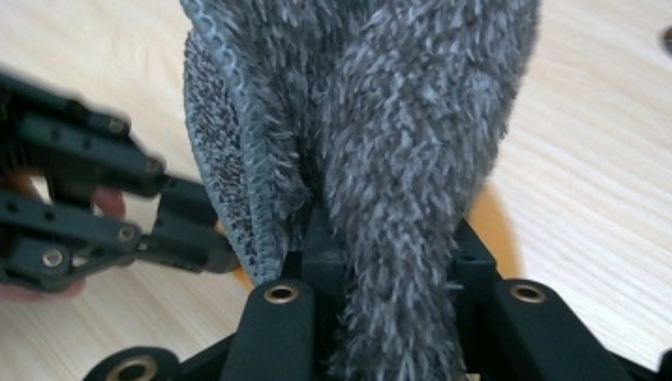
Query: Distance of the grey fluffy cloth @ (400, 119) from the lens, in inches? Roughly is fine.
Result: 3 inches
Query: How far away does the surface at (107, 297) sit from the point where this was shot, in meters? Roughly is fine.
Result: 0.23 meters
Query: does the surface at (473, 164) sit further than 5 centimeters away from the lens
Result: Yes
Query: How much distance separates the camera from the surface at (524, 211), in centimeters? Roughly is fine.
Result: 24 centimeters
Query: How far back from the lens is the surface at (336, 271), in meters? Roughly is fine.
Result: 0.07 meters
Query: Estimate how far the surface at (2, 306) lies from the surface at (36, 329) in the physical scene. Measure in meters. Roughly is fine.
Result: 0.03 meters
